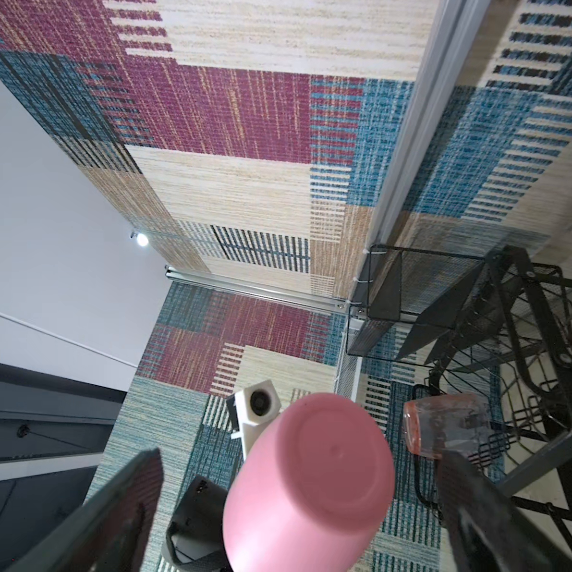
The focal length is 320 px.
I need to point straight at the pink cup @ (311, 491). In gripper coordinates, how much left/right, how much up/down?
7 millimeters right and 55 millimeters down

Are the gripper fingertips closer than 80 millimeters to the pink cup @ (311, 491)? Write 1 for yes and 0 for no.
1

